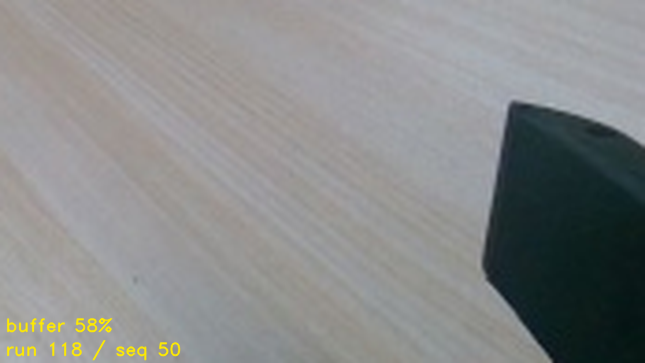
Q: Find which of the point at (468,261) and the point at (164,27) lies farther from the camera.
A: point at (164,27)
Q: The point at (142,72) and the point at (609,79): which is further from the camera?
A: point at (142,72)
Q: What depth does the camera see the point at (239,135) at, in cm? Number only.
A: 18.8
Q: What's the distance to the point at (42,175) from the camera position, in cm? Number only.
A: 19.6
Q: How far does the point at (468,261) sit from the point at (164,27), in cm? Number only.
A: 10.1
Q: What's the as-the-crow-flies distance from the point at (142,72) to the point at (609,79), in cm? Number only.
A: 10.7
